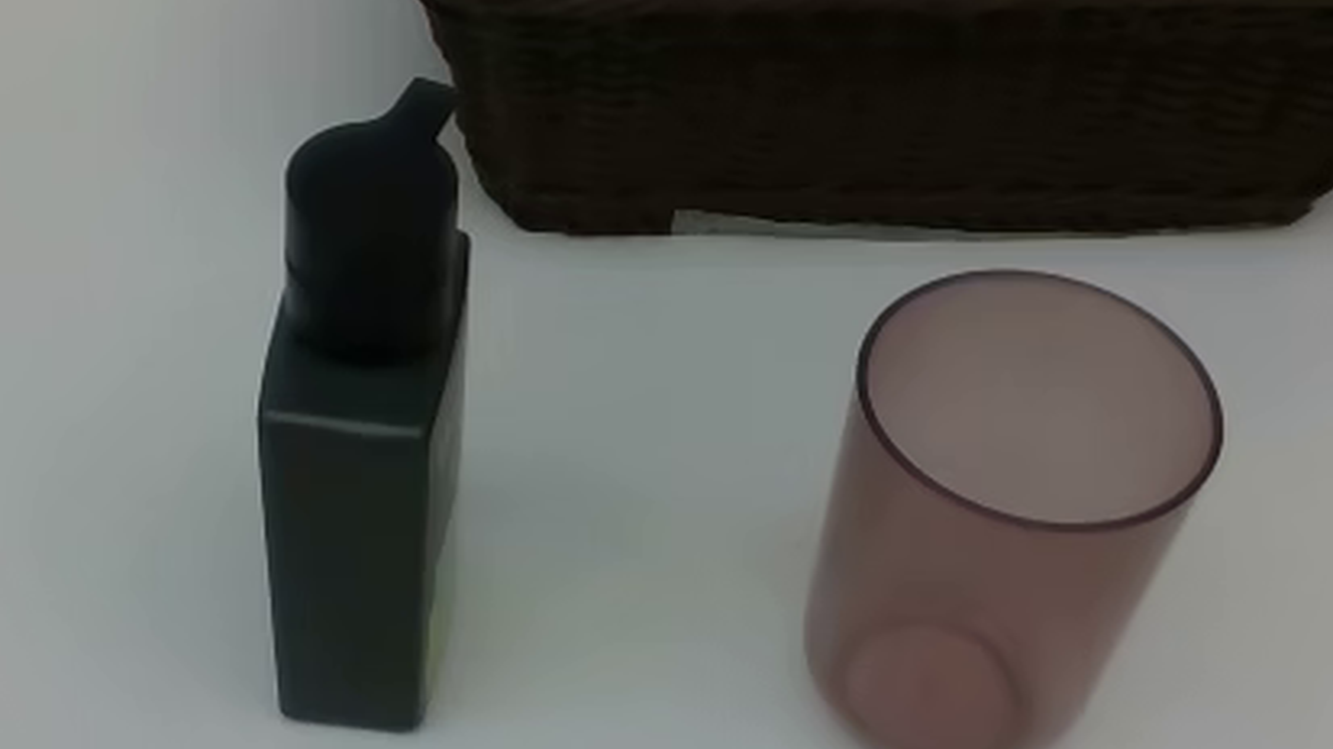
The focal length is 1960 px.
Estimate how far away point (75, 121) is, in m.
0.58
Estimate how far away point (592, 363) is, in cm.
51.8
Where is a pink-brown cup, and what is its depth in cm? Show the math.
Position in the image: (1034, 430)
Endpoints: (859, 734), (1101, 292)
Apparent size = sqrt((1101 - 859)^2 + (734 - 292)^2) = 504 px
Real size ≈ 10.8 cm
Depth = focal length * real size / apparent size = 1960 * 10.8 / 504 = 42.0 cm
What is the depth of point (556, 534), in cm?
48.0
